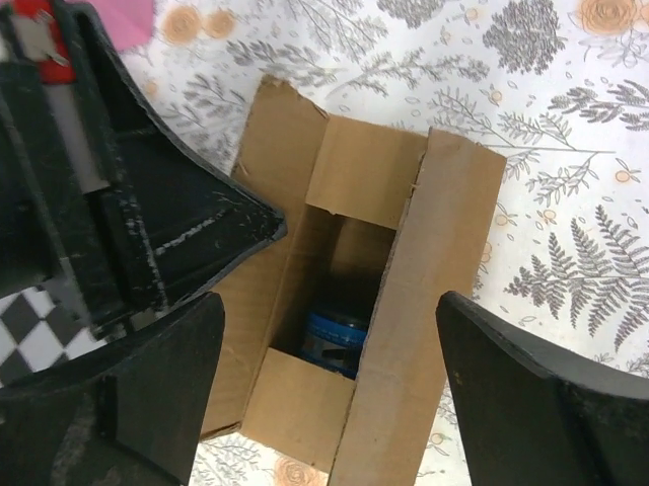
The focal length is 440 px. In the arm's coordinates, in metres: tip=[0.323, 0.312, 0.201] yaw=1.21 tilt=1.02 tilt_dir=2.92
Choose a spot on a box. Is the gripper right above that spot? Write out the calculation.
Box: pixel (388, 213)
Spot straight below the gripper: (390, 302)
Gap right in the picture ≈ 0.013 m
Gap up in the picture ≈ 0.045 m
Picture right, in the arm's axes = (cos(yaw), sin(yaw)) = (cos(1.21), sin(1.21)) = (0.353, 0.936)
Picture up, in the arm's axes = (-sin(yaw), cos(yaw)) = (-0.936, 0.353)
Move = gap right × picture right + gap up × picture up = 0.013 × (0.353, 0.936) + 0.045 × (-0.936, 0.353) = (-0.038, 0.028) m
Goal = tip + move = (0.323, 0.312) + (-0.038, 0.028) = (0.285, 0.340) m
Distance to move = √((-0.038)² + 0.028²) = 0.047 m
Lined up (within 0.02 m)? 0.047 ≥ 0.02, so no
